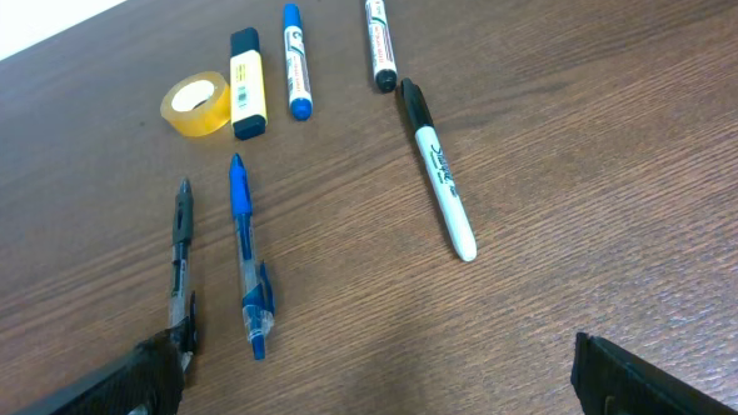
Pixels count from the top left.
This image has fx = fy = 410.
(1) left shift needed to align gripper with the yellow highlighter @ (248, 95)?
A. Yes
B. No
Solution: A
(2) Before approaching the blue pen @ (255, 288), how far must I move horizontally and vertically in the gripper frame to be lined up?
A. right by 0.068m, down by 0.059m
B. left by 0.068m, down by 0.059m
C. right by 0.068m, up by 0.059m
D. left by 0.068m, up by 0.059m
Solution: B
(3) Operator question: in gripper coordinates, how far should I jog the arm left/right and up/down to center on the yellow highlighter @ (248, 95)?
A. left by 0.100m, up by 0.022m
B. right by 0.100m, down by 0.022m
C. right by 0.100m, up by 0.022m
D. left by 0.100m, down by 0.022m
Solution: A
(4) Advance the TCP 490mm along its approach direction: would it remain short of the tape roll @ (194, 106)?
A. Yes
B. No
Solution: B
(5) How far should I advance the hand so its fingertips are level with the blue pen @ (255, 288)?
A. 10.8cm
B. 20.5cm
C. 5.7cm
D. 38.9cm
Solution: A
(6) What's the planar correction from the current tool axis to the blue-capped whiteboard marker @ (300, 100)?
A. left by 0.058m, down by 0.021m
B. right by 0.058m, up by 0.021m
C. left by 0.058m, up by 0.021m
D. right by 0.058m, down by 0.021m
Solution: C
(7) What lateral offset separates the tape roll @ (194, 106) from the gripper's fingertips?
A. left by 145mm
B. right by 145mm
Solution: A
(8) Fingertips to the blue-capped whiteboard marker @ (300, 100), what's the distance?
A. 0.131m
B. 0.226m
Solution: B
